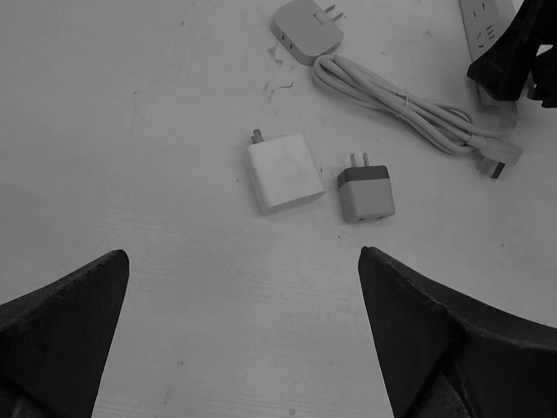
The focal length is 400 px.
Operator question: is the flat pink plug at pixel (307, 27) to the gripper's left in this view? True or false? false
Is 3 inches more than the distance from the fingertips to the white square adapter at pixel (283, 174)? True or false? false
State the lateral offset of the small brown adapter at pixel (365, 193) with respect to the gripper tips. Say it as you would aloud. four inches to the right
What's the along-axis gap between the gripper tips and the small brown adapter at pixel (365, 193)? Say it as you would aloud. five inches
